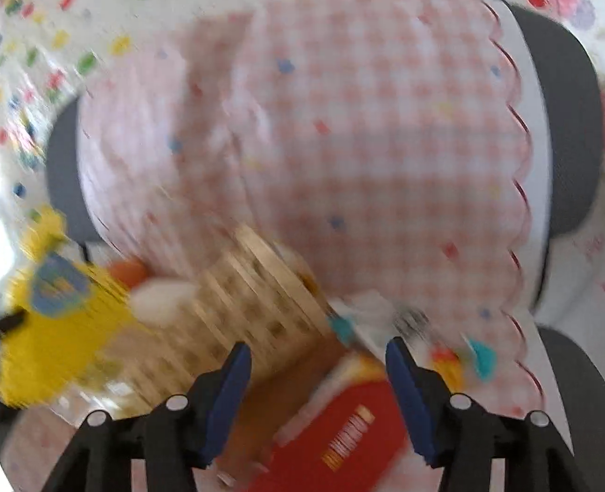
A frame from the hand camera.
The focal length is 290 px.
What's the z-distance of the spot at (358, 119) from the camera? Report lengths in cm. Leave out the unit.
24
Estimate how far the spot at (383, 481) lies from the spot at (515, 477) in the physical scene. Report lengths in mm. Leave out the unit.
145
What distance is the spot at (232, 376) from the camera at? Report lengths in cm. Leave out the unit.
9
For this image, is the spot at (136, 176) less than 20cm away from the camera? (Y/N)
N
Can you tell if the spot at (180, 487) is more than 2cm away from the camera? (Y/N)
Y
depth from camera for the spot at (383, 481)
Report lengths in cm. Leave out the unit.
14
